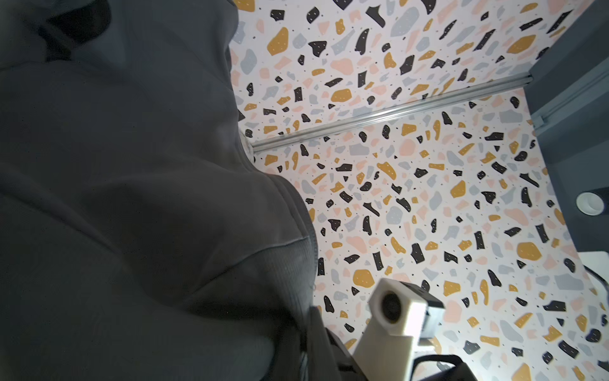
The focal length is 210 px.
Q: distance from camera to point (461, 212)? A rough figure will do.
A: 69 cm
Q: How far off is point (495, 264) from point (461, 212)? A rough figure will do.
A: 17 cm
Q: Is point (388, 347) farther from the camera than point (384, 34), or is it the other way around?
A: point (384, 34)
